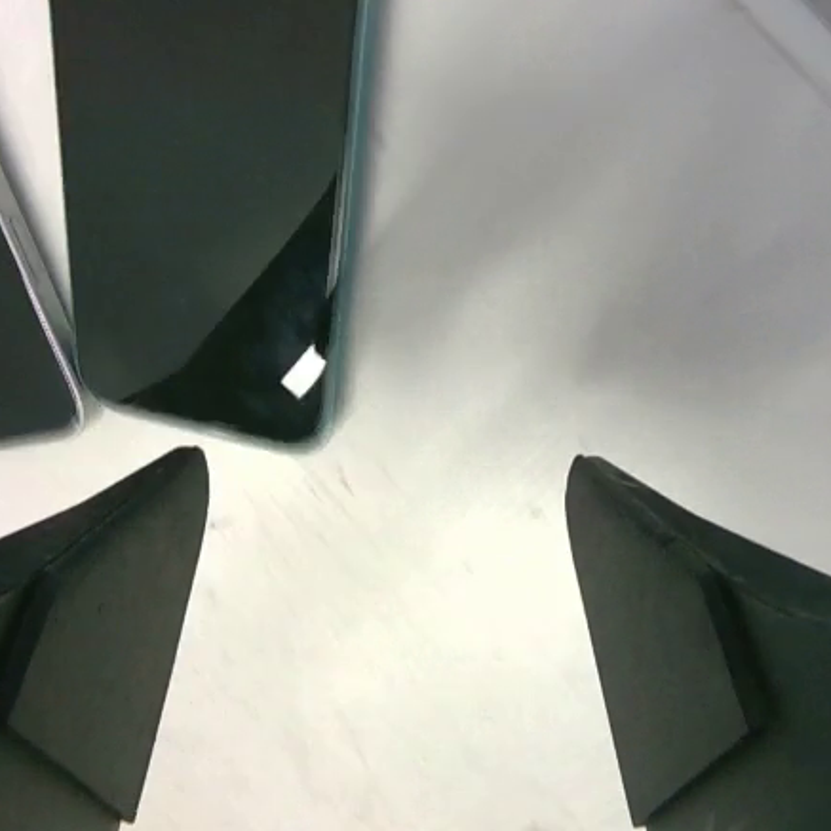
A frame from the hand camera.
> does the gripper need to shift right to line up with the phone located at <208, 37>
No.
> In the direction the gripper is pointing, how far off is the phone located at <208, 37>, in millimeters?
Approx. 75 millimeters.
